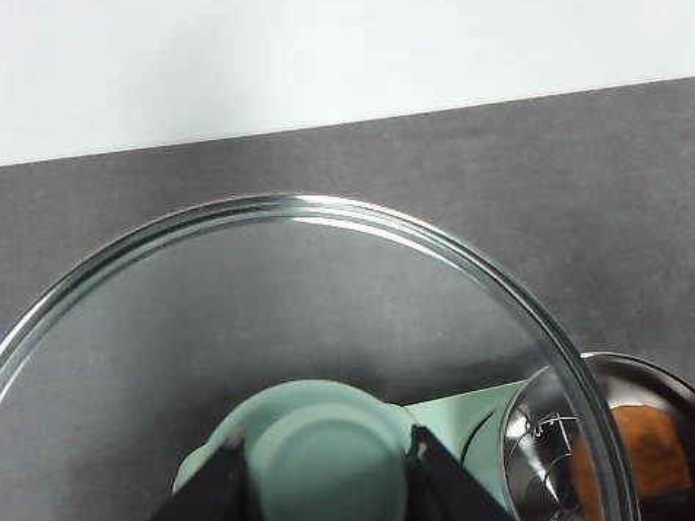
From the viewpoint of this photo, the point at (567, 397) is 17.7 centimeters away.
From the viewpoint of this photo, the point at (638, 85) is 78.4 centimeters away.
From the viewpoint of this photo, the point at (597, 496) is 16.8 centimeters away.
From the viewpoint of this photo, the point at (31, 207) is 58.0 centimeters away.
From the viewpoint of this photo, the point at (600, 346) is 59.7 centimeters away.
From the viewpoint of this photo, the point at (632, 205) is 68.9 centimeters away.
